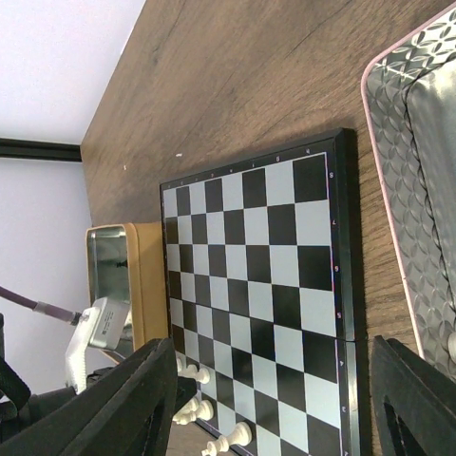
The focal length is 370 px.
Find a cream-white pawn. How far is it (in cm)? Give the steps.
Location: (204, 412)
Edge pixels: (178, 419), (212, 408)
Size in the image = √((212 − 178)² + (419 − 408)²) = 36 px
True size ≈ 3.7 cm
Depth = focal length × true size / size in the image = 370 × 3.7 / 36 = 38.0 cm
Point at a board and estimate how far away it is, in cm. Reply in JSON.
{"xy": [263, 244], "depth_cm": 30.8}
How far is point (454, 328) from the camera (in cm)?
19.9
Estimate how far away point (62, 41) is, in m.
0.55
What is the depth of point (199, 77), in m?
0.41
